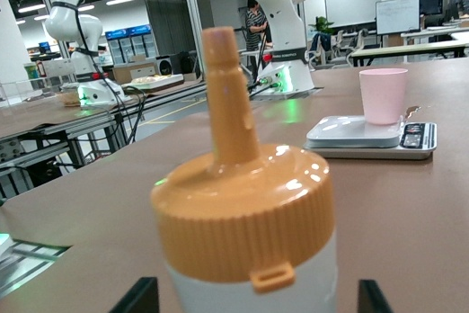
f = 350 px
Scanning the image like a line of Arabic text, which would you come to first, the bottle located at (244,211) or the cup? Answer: the cup
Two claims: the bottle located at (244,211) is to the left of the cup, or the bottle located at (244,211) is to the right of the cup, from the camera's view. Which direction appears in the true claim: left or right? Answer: left
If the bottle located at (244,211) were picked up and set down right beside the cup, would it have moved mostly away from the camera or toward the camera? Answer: away from the camera
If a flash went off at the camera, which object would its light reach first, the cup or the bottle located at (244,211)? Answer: the bottle
